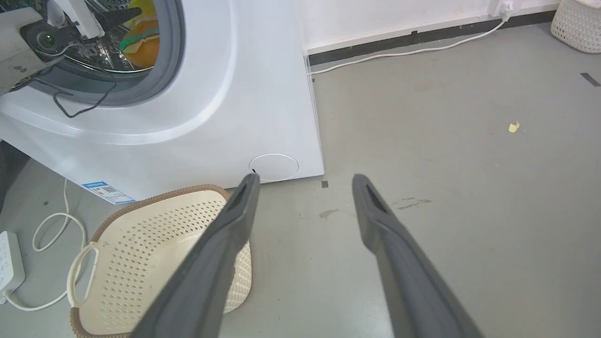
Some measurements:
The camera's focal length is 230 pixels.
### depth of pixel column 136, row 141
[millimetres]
443mm

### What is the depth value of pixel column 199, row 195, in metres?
0.47m

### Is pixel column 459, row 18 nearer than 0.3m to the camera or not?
no

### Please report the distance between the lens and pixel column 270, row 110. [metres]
0.39m

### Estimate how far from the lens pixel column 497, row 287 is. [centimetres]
40cm

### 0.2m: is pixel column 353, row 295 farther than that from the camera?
yes

